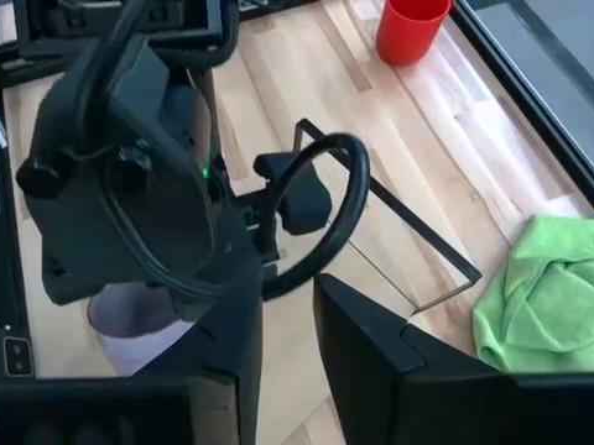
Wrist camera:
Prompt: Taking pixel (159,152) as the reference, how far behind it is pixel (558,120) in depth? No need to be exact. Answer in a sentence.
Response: It's 486 mm farther away.

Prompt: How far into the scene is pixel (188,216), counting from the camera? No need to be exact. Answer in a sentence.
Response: That's 129 mm.

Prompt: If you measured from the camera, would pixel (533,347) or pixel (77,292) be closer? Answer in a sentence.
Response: Pixel (77,292) is nearer the lens.

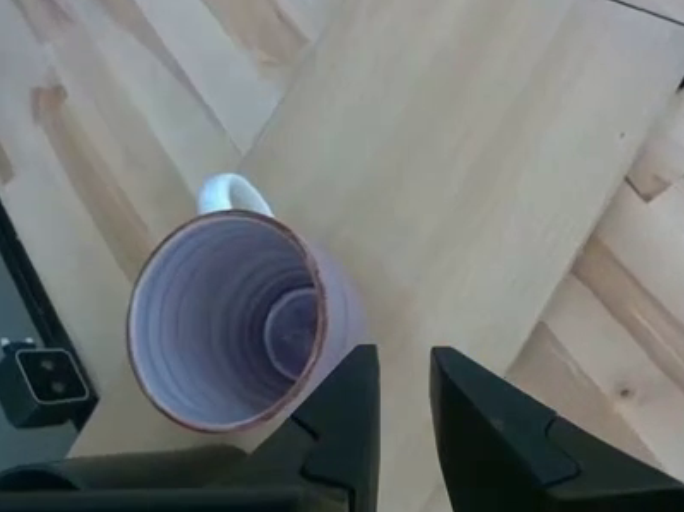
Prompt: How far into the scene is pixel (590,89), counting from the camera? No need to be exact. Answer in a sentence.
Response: That's 291 mm.

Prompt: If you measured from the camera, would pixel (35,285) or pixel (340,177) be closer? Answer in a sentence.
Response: Pixel (340,177) is nearer the lens.

